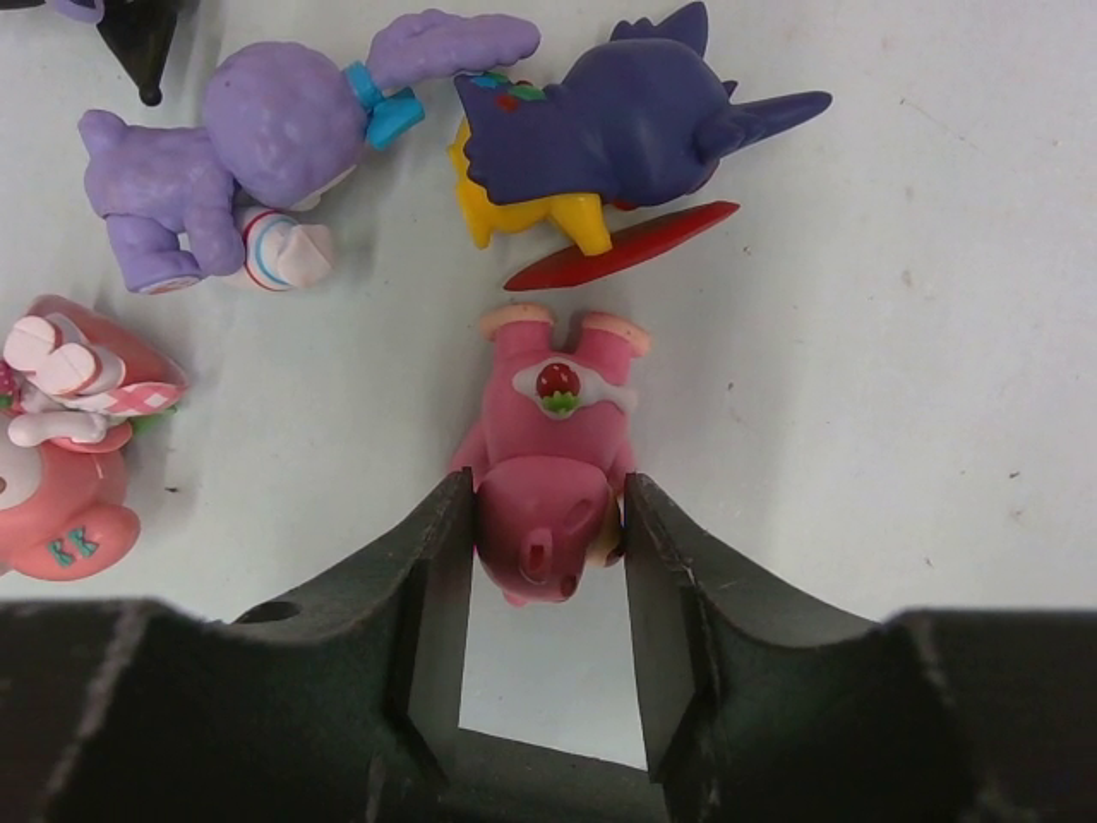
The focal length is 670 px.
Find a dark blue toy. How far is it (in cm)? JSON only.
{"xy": [641, 120], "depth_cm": 12.7}
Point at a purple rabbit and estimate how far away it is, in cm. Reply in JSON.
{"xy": [287, 127], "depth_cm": 12.5}
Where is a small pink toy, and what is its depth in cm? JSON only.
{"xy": [89, 378], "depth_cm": 13.5}
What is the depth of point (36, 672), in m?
0.03
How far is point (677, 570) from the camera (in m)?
0.09
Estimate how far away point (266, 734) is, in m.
0.04
